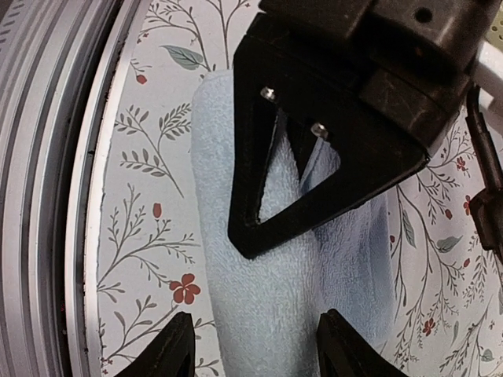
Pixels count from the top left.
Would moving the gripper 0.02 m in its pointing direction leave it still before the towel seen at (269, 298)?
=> no
